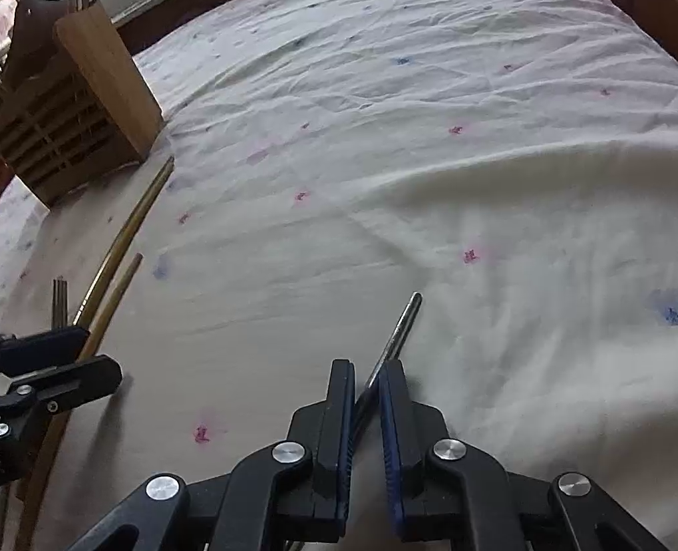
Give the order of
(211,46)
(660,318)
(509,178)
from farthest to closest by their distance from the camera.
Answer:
(211,46)
(509,178)
(660,318)

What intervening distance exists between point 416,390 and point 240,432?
63 millimetres

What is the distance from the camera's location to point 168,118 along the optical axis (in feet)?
1.076

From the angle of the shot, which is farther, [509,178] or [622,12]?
[622,12]

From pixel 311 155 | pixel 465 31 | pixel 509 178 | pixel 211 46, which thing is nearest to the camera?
pixel 509 178

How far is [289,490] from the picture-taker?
75 millimetres

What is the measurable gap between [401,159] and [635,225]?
0.110 m

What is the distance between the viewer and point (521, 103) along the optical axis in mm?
183

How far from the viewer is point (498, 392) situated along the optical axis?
0.367 ft

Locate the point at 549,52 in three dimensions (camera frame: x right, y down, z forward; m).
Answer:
(0.130, -0.139, 0.203)

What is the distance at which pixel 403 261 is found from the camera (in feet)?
0.502

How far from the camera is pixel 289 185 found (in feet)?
0.672

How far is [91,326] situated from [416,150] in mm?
197

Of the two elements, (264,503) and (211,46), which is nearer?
(264,503)

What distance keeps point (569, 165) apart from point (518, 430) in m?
0.111

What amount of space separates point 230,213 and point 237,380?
0.096 metres

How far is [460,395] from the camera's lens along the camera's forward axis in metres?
0.116

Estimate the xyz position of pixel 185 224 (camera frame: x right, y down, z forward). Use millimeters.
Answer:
(-86, -28, 219)

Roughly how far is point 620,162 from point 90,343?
27.0 centimetres

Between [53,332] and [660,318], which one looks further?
[53,332]

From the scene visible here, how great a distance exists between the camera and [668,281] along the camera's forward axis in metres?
0.108

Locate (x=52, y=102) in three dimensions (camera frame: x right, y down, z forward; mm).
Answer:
(-226, -132, 241)

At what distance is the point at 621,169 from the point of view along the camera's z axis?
13.6cm
